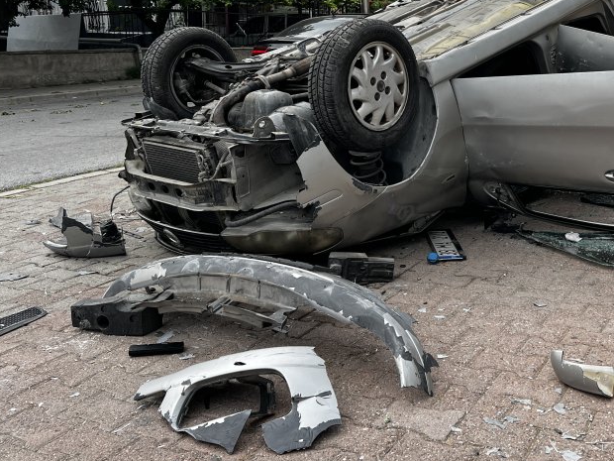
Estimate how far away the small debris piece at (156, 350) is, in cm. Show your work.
Edges: (128, 351), (185, 346)
Physical span ≈ 25.5 cm
Span in pixels = √((185 - 128)² + (351 - 346)²) = 57 px
Focal length ≈ 730 px
Depth = focal length × physical span / span in pixels = 730 × 25.5 / 57 = 326.6 cm
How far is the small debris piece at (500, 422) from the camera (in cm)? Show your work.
Edges: (483, 420), (516, 420)
Physical span ≈ 12.0 cm
Span in pixels = 516 - 483 = 33 px
Depth = focal length × physical span / span in pixels = 730 × 12.0 / 33 = 265.5 cm
